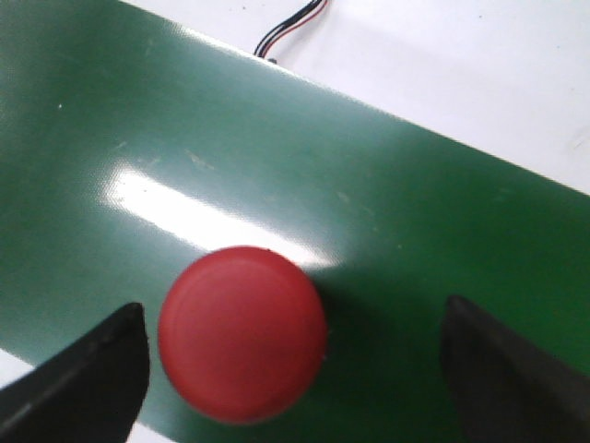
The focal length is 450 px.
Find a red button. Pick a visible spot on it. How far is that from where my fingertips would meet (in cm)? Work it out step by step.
Where the fingertips would meet: pixel (303, 335), depth ≈ 11.7 cm
Red button: pixel (242, 331), depth ≈ 10.6 cm
Forward = object depth - fingertip depth = 10.6 - 11.7 = -1.1 cm
Right of the fingertips ≈ -1.4 cm
Down from the fingertips ≈ -0.4 cm
Straight-line distance = √(forward² + right² + down²) = √((-1.1)² + (-1.4)² + (-0.4)²) = 1.8 cm
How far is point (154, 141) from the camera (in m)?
0.19
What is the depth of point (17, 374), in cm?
24.3
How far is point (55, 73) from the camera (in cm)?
19.4
